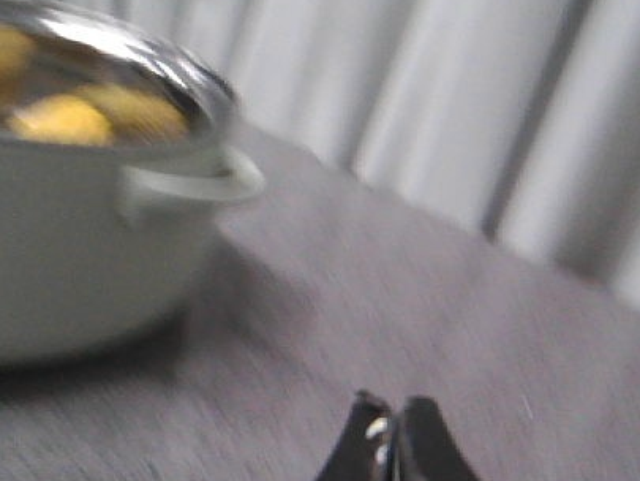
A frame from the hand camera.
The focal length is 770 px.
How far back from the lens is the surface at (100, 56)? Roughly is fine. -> The surface at (100, 56) sits about 53 centimeters away.
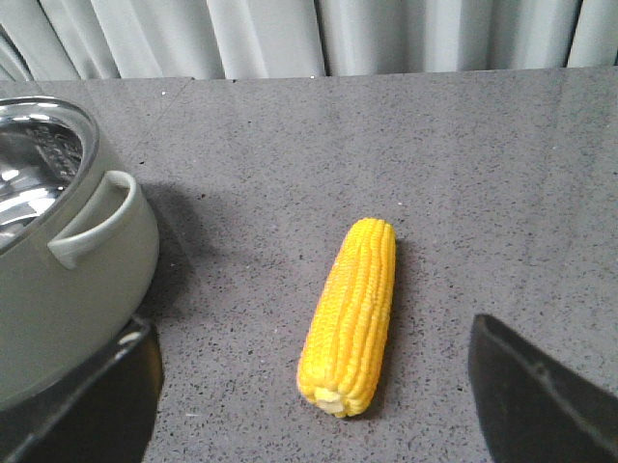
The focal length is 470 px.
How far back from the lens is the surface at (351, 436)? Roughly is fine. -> The surface at (351, 436) sits about 30 centimeters away.
